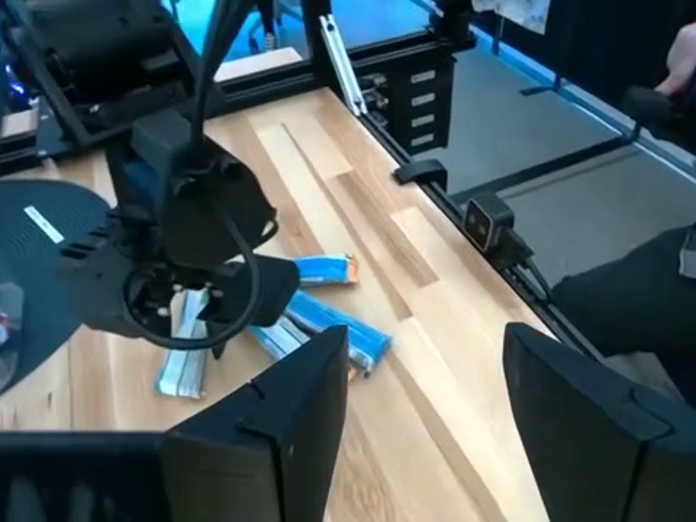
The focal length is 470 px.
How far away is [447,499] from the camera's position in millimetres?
320

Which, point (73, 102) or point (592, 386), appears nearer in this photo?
point (592, 386)

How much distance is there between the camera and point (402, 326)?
42.7 centimetres

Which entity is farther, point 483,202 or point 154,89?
point 483,202

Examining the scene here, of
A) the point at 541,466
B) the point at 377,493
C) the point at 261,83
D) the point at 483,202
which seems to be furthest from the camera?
the point at 261,83

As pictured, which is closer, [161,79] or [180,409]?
[161,79]

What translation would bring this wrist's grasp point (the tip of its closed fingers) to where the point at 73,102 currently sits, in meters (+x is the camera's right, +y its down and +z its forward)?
(-0.162, -0.103, 0.149)

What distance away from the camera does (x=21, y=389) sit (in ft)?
1.40

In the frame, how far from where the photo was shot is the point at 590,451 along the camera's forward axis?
0.07 meters

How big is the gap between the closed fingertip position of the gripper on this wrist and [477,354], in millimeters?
310

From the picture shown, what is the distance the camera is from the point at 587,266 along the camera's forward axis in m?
1.53

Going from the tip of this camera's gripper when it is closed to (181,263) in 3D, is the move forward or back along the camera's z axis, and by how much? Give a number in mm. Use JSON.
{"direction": "forward", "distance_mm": 162}

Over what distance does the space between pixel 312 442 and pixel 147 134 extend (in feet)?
0.72

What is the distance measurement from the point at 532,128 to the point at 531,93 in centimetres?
34.9

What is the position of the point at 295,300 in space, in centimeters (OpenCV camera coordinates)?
(-4.8, 3.7, 43.9)

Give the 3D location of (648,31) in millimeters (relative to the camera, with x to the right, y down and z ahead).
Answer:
(1228, -939, 1814)

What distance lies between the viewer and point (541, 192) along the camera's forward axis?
1817mm

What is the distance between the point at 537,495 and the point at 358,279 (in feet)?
0.81

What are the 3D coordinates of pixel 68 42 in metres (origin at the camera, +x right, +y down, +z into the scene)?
(-0.139, -0.109, 0.247)

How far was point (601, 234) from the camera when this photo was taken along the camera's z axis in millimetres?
1627

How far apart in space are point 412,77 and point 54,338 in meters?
0.65

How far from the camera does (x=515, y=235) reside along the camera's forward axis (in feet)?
1.43

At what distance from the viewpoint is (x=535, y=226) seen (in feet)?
5.54

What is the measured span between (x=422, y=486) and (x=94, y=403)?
0.915ft

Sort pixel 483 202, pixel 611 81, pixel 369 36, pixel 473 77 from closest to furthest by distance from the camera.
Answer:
pixel 483 202
pixel 369 36
pixel 611 81
pixel 473 77

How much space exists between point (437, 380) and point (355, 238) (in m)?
0.19

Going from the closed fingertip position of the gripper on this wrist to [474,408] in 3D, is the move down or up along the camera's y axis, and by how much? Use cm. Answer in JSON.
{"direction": "down", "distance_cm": 9.7}
